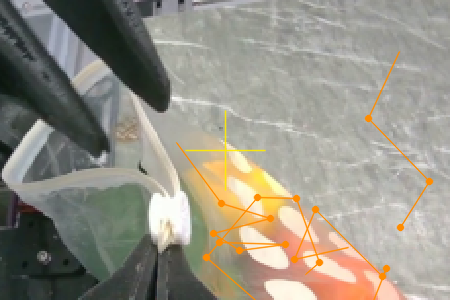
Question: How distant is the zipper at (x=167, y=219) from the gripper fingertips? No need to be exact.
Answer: 0.02 m.

